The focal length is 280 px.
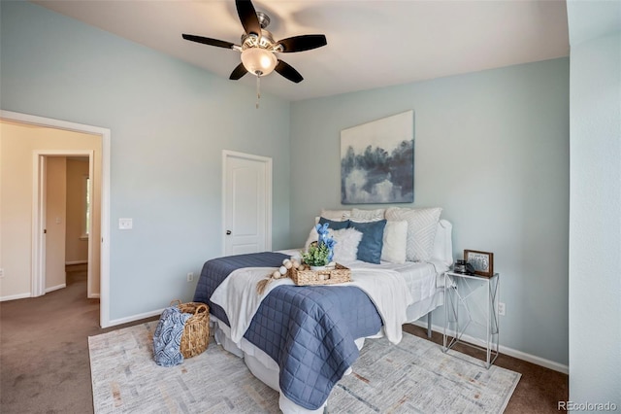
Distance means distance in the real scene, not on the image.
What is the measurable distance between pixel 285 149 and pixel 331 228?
2.12 meters

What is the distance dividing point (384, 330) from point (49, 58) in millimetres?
3765

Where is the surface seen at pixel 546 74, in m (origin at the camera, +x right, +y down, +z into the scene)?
(1.98, -1.11, 2.34)

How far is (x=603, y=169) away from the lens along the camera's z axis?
155 centimetres

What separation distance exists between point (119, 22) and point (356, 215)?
10.1 feet

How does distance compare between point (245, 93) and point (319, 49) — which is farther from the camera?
point (245, 93)

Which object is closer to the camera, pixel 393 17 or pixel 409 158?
pixel 393 17

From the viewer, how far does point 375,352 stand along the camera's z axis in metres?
2.43

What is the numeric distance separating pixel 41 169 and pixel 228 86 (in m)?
2.86

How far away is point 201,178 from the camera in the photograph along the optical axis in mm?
3619

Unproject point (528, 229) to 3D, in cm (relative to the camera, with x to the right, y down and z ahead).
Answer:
(187, 20, 240)

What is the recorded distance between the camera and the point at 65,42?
2670mm

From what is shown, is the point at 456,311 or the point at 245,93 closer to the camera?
the point at 456,311

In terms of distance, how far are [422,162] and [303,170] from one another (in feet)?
6.27

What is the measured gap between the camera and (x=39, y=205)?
153 inches

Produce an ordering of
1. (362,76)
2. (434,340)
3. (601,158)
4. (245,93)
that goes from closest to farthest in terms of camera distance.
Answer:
(601,158)
(434,340)
(362,76)
(245,93)

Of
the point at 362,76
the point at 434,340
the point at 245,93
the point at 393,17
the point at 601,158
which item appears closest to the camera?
the point at 601,158

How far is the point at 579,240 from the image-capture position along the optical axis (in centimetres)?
162

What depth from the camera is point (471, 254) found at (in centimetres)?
251

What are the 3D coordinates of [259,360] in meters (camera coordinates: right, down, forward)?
(-0.35, 1.06, 1.95)

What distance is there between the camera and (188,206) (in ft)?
11.5

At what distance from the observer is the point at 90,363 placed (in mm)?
2199

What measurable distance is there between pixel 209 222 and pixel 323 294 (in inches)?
97.8
